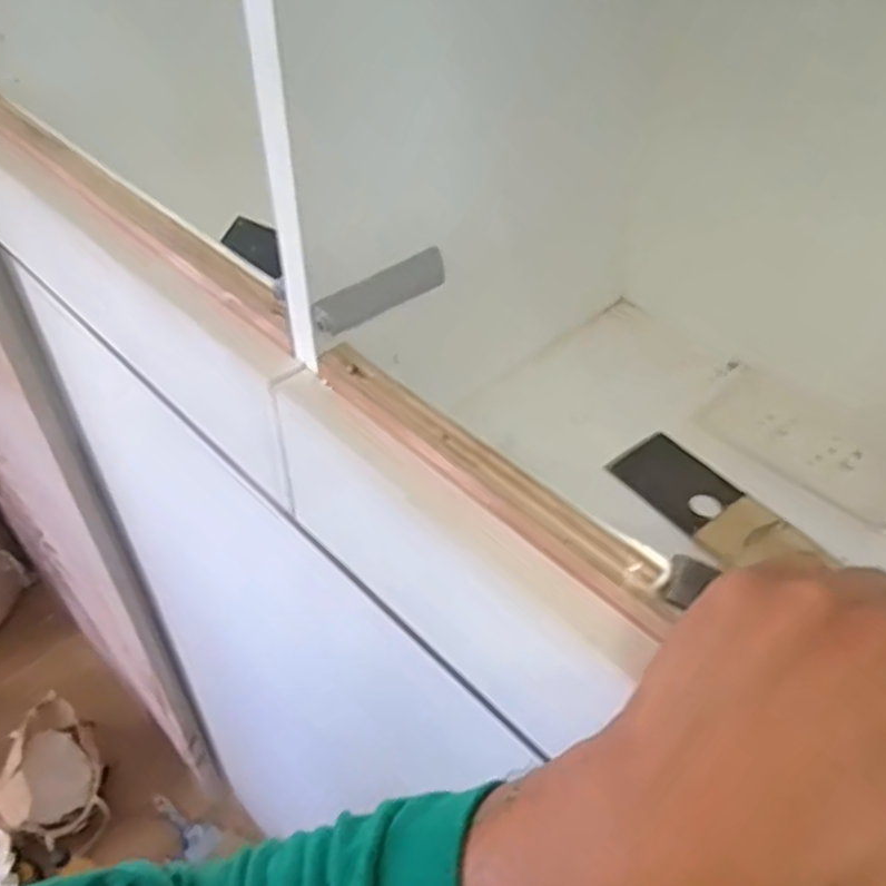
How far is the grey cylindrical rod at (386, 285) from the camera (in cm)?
36.6
